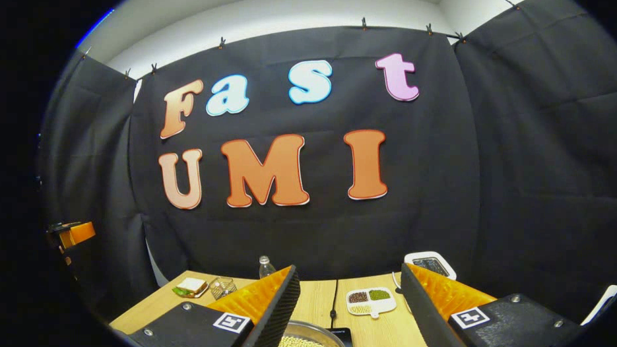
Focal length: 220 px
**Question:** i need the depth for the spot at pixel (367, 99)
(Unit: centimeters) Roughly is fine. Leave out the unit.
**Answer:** 80

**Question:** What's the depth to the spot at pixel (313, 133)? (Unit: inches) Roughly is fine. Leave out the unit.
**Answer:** 32

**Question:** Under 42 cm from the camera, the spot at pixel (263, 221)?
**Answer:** no

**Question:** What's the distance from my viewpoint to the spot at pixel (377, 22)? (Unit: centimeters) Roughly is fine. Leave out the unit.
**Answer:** 81

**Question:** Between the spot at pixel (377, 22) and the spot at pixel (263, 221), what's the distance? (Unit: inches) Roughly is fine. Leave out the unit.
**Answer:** 50

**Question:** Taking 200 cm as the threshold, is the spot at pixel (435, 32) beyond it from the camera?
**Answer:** no

